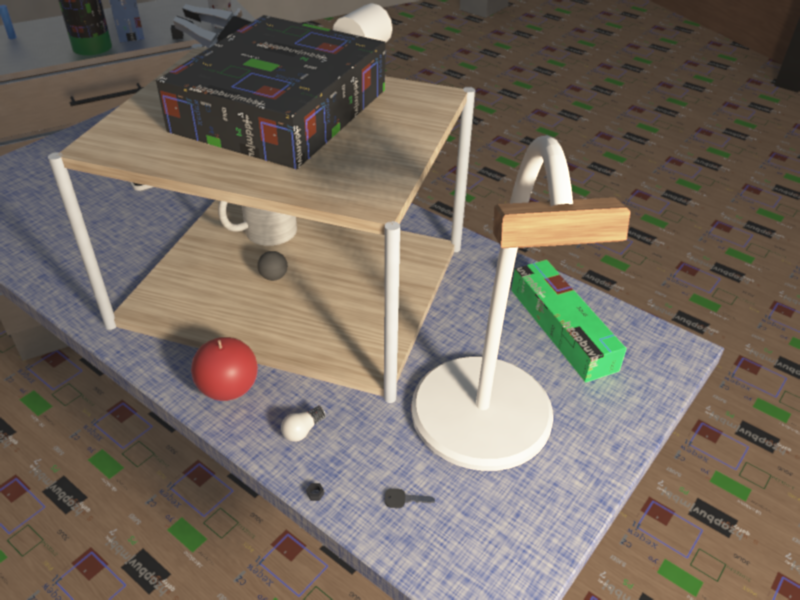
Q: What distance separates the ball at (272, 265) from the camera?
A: 97.3cm
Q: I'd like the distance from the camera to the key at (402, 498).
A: 76.4cm
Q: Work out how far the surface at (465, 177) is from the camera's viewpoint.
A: 99.3cm
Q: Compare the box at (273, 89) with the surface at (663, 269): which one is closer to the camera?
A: the box at (273, 89)
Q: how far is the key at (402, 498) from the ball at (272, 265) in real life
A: 36.5cm
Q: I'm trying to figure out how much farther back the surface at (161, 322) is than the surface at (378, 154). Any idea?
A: 13.7cm
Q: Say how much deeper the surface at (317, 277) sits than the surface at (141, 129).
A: 17.7cm
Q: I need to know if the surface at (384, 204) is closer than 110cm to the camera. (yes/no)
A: yes
